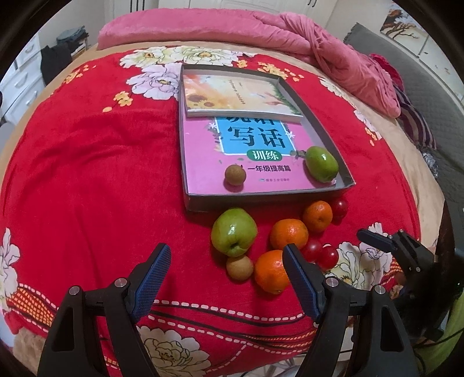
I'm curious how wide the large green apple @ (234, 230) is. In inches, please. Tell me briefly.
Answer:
The width across the large green apple @ (234, 230) works out to 1.5 in.
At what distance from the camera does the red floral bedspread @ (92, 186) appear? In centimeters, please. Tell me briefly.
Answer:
In camera coordinates, the red floral bedspread @ (92, 186) has a depth of 16.5 cm.
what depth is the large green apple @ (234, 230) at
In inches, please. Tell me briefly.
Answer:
The camera is separated from the large green apple @ (234, 230) by 5.8 in.
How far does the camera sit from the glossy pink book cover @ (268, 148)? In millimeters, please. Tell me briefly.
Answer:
The z-distance from the camera to the glossy pink book cover @ (268, 148) is 238 mm.
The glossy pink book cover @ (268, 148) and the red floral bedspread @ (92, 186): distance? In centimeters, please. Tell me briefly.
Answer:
Straight-line distance, the glossy pink book cover @ (268, 148) to the red floral bedspread @ (92, 186): 23.3 cm.
